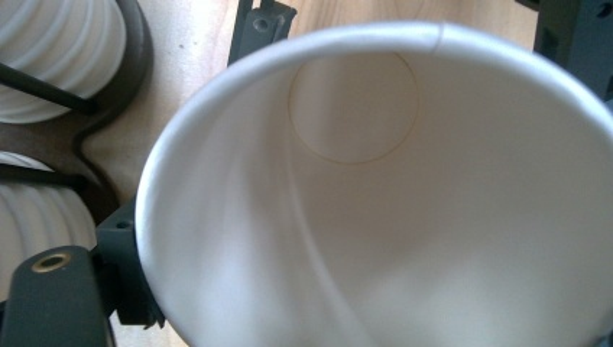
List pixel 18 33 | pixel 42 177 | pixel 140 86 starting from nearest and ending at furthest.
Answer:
1. pixel 18 33
2. pixel 42 177
3. pixel 140 86

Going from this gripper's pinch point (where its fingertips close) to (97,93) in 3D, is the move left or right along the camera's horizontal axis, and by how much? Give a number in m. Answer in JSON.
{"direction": "left", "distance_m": 0.114}

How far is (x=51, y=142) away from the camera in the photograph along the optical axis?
0.151 meters

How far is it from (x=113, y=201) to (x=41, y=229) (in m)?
0.043

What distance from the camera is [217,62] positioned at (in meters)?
0.179

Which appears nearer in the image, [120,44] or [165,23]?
[120,44]

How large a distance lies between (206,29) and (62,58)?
0.078 m

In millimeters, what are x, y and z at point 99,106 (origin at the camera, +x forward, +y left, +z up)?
(156, 103, 33)

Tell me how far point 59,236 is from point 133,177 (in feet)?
0.158

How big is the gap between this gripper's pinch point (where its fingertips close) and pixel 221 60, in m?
0.114

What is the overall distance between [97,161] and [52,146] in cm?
2.0

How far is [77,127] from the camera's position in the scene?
15.4 centimetres

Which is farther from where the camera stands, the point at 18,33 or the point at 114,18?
the point at 114,18

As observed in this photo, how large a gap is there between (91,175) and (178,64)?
0.244 feet

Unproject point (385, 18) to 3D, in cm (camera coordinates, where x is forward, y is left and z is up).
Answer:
(19.9, -5.1, 9.9)

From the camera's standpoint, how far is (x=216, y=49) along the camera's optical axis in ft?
0.588

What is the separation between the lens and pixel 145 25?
168mm

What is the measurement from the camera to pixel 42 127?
151 mm

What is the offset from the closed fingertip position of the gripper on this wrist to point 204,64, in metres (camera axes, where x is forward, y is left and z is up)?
(0.065, 0.068, 0.068)

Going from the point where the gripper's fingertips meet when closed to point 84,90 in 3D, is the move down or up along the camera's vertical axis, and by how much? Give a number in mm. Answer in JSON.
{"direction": "up", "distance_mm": 45}

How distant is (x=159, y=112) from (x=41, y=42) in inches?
2.52

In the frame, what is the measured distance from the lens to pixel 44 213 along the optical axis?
4.75 inches

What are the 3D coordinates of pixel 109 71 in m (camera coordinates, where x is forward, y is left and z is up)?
(0.151, 0.095, 0.049)

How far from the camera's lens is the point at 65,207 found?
0.443 ft

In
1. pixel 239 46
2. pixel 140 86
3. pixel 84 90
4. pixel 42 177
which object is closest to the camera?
pixel 239 46

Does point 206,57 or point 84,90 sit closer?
point 84,90

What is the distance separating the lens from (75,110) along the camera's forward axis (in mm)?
145
